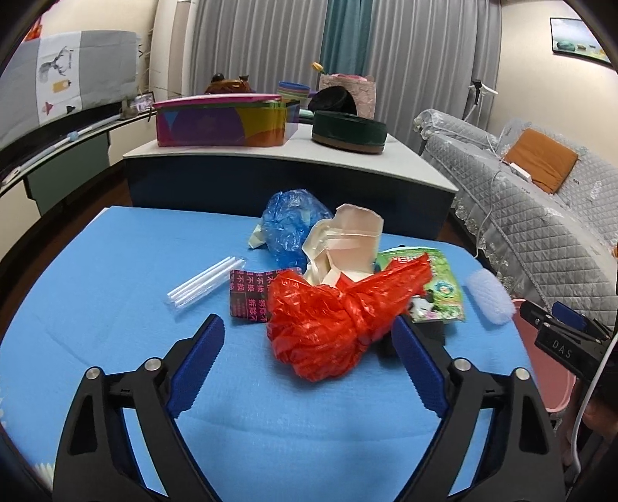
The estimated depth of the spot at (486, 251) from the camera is 0.789 m.
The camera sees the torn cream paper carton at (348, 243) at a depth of 0.264 m.
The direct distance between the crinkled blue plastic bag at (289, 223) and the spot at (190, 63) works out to 2.117 m.
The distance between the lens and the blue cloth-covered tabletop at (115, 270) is 0.235 m.
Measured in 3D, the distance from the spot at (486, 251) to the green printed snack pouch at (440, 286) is 0.807 m.
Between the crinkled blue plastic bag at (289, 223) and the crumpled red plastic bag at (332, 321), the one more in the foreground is the crumpled red plastic bag.
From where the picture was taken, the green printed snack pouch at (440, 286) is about 0.237 m away.
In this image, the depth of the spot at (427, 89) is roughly 1.584 m.
